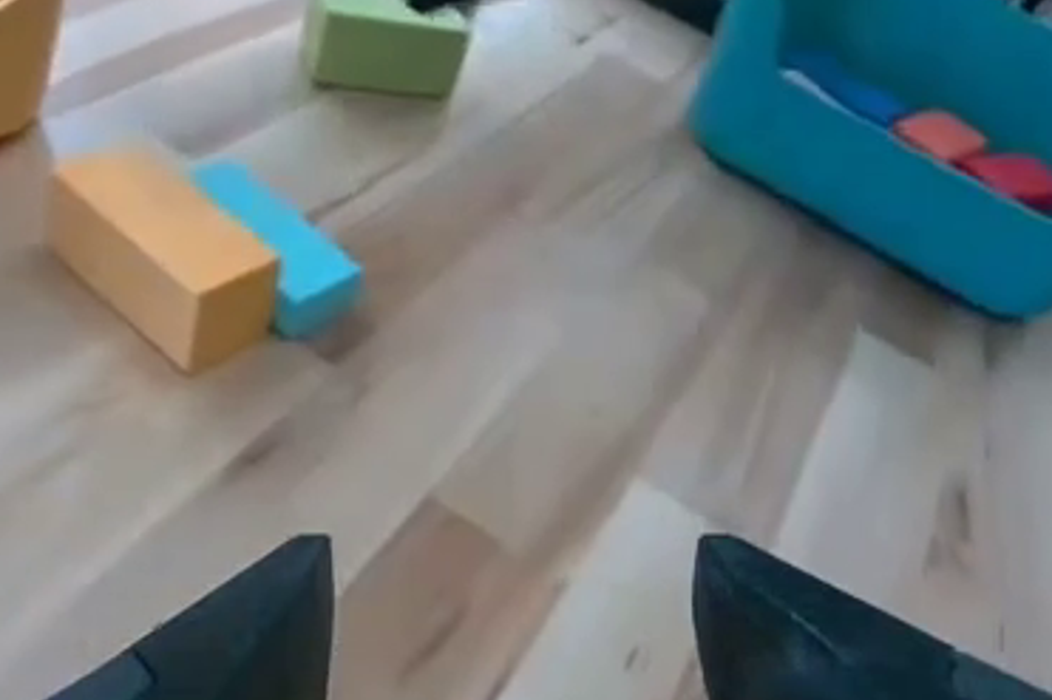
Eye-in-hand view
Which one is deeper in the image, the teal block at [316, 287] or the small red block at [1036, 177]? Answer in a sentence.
I'd go with the small red block.
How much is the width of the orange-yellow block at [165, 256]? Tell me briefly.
Maybe 3.8 centimeters.
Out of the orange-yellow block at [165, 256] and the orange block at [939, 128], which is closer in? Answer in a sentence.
The orange-yellow block is closer to the camera.
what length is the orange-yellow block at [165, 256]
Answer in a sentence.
I'd say 6.8 centimeters.
